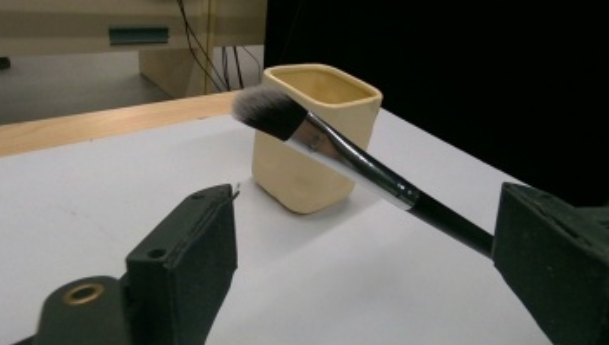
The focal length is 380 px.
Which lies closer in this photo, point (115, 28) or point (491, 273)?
point (491, 273)

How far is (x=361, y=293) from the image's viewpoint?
274 millimetres

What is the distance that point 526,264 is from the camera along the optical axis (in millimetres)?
88

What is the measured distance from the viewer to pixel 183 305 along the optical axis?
69mm

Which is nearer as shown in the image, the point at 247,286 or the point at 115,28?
the point at 247,286

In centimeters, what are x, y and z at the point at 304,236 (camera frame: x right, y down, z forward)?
(0.0, 5.4, 31.6)

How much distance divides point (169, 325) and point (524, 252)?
82 mm

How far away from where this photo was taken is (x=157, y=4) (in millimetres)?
1377

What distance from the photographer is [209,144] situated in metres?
0.410

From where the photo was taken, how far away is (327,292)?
0.270m

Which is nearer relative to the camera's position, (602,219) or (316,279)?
(602,219)

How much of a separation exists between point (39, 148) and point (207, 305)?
39.1 centimetres

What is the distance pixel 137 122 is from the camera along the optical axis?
0.459 metres

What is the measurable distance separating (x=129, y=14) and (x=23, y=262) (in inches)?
51.85

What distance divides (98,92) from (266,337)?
72.20 inches

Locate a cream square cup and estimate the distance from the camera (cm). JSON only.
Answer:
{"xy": [304, 179], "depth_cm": 31.1}

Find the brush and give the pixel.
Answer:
[365,163]

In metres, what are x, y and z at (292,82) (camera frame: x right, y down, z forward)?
(-0.010, -0.081, 0.342)

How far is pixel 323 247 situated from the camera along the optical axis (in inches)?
12.17
